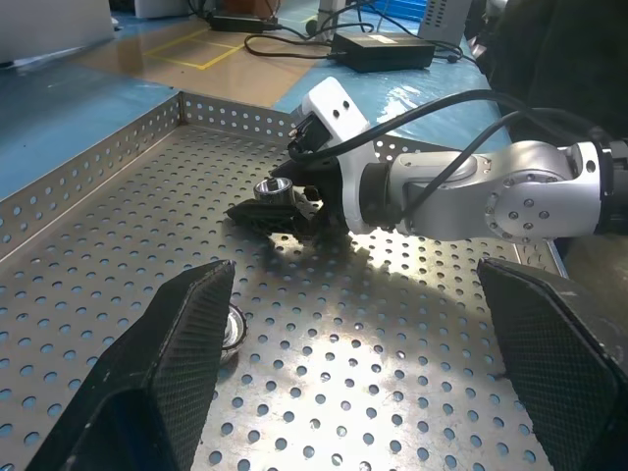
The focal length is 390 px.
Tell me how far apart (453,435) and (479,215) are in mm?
135

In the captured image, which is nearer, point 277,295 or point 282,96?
point 277,295

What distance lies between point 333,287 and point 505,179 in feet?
0.447

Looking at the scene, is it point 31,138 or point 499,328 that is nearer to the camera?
point 499,328

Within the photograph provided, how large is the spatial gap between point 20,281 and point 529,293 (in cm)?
30.2

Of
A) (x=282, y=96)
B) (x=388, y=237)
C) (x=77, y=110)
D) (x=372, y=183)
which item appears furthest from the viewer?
(x=282, y=96)

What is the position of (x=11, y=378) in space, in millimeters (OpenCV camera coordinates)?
(-165, 75, 206)

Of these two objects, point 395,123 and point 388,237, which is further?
point 388,237

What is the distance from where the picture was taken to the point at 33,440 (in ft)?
0.607

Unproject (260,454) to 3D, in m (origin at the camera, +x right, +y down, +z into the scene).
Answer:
(-0.027, 0.107, 0.190)

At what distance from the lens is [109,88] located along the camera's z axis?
0.528m

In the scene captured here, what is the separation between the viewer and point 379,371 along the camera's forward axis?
233 millimetres

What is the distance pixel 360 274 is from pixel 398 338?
6.1 cm

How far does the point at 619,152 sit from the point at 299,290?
8.66 inches

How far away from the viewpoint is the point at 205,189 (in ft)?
1.201

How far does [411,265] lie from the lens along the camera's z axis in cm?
31.2

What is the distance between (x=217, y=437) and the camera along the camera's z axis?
0.194 meters

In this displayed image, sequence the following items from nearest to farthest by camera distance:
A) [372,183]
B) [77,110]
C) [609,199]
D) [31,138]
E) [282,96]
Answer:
[609,199], [372,183], [31,138], [77,110], [282,96]

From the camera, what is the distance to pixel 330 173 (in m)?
0.293

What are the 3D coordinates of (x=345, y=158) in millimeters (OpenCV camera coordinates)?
(23, -59, 276)

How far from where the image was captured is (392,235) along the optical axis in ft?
1.115

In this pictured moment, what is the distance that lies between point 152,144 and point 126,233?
15.3cm

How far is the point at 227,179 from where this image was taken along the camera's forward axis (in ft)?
1.265
